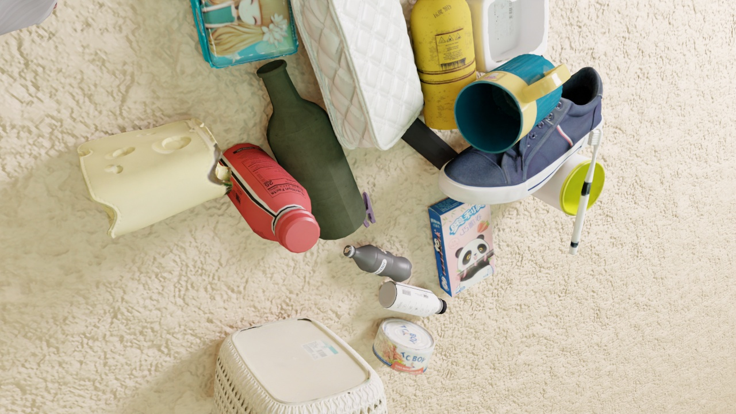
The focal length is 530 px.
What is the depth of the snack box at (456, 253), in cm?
78.2
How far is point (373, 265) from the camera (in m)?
0.695
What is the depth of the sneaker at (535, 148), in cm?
68.6
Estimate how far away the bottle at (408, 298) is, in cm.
77.8
